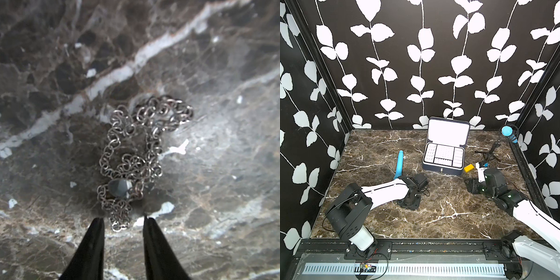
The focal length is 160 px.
The point at <120, 232> is at a depth of eleven centimetres.
Given the point at <272, 66> and the point at <260, 210>, the farther one from the lens is the point at <260, 210>.
The range from the camera to the small round grey pendant at <120, 188> is ten centimetres.
